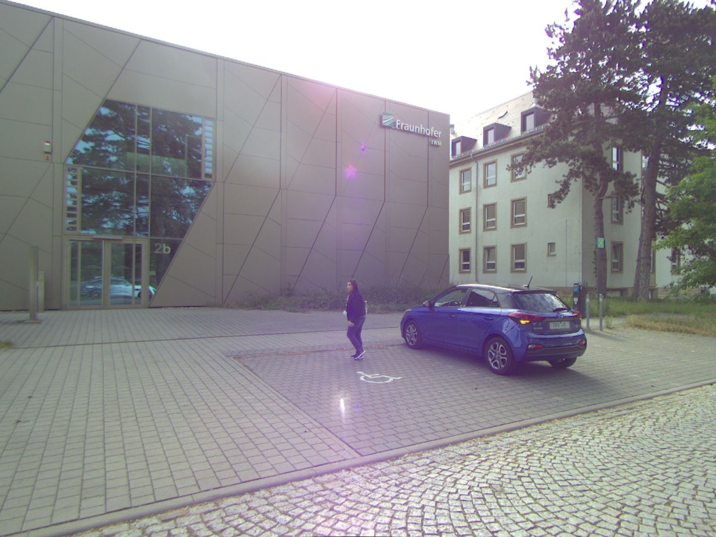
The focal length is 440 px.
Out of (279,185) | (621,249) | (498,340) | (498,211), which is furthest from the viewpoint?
(498,211)

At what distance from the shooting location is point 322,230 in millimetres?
20297

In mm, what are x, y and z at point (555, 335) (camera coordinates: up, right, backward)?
(-1068, 3286, -7335)

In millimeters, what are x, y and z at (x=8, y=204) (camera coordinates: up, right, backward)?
(2020, -11564, -14533)

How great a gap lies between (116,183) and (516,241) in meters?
33.3

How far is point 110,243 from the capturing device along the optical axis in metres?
16.1

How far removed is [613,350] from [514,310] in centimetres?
403

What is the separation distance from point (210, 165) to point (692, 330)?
17.6m

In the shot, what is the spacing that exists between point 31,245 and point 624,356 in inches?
584

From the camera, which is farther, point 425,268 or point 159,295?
point 425,268

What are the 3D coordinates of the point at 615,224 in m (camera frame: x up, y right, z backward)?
(3.07, 18.89, -32.38)

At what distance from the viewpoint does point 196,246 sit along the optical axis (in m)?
17.5

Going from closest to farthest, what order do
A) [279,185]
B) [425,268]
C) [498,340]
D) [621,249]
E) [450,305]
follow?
[498,340], [450,305], [279,185], [425,268], [621,249]

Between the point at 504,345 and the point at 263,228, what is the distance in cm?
1353

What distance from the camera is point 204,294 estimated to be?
1762cm

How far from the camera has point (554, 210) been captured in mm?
31746

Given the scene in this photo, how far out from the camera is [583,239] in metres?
30.5

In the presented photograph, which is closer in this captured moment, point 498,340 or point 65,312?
point 498,340

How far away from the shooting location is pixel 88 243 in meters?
15.7

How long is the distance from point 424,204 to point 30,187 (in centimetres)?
1687

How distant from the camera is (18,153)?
1466 centimetres

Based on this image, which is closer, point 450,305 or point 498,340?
point 498,340

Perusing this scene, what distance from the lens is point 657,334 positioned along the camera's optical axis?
39.7 feet
